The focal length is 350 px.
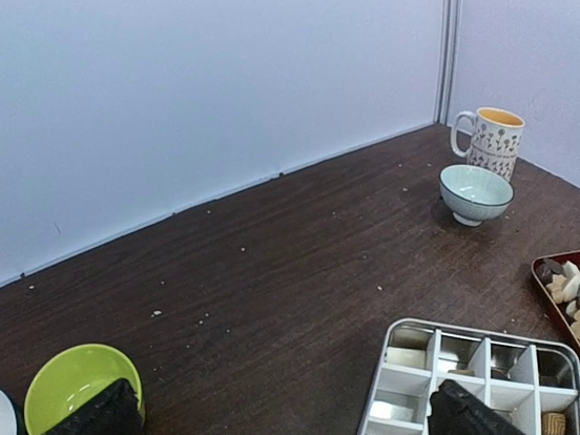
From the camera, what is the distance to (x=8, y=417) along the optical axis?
18.9 centimetres

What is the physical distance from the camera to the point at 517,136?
48.7cm

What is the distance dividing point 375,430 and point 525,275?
11.66 inches

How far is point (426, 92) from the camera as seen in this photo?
0.783 m

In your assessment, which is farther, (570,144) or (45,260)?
(570,144)

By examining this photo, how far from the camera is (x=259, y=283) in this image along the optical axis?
402 mm

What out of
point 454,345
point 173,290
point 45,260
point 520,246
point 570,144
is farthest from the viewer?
point 570,144

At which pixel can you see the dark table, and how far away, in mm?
(283, 253), 442 mm

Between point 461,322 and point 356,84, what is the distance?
0.489 metres

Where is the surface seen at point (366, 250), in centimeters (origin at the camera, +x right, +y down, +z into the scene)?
(9.7, 4.2, 44.0)

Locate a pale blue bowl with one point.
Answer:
[474,190]

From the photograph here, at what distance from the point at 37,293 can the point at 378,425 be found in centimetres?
44.2

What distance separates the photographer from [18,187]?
1.280ft

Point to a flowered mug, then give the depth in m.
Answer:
[490, 138], 0.505 m

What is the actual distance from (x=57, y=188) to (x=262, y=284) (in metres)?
0.323

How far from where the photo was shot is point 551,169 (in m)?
0.640

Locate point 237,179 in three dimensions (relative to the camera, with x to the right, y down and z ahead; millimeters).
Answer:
(-89, -66, 599)

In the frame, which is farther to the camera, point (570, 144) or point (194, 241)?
point (570, 144)

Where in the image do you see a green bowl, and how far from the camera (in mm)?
(78, 385), 264 mm

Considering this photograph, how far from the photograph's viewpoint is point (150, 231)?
491 millimetres

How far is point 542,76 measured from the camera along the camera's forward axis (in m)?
0.581
